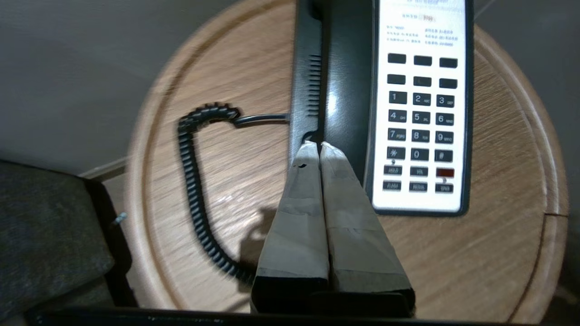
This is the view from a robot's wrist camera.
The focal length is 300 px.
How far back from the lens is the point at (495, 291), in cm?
That's 25.9 cm.
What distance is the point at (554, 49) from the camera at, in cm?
Close to 63.7 cm.
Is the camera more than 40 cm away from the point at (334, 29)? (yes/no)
No
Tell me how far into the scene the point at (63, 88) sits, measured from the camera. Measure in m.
Maybe 0.432 m.
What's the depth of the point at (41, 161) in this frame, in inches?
Estimated at 24.0 in.
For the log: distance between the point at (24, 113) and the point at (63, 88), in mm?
Estimated: 82 mm.
